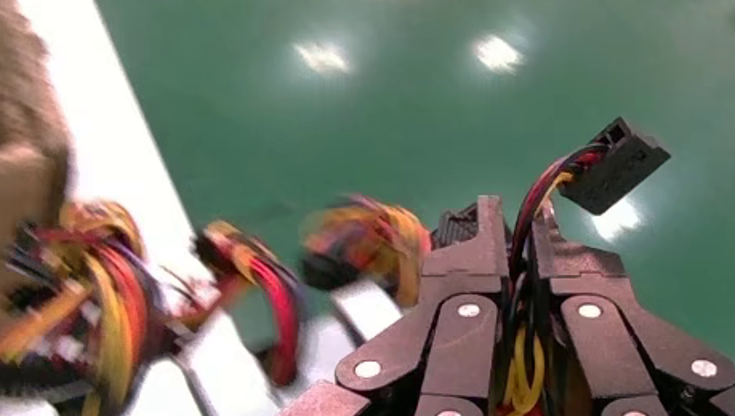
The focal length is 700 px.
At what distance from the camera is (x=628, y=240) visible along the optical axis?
5.879ft

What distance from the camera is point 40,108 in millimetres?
387

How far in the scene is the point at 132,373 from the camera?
29.9 cm

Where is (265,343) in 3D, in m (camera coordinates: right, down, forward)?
(-0.048, 0.066, 0.349)

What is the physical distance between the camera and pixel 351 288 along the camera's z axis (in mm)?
391

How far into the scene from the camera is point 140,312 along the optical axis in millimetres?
308

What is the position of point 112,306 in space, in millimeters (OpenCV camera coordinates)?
(-104, 41, 307)

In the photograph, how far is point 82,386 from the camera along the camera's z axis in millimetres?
307

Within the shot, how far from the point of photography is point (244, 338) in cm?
35.7

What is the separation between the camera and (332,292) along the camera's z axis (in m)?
0.398

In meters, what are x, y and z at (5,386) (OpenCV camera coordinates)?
(-0.146, 0.073, 0.308)

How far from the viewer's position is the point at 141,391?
313mm
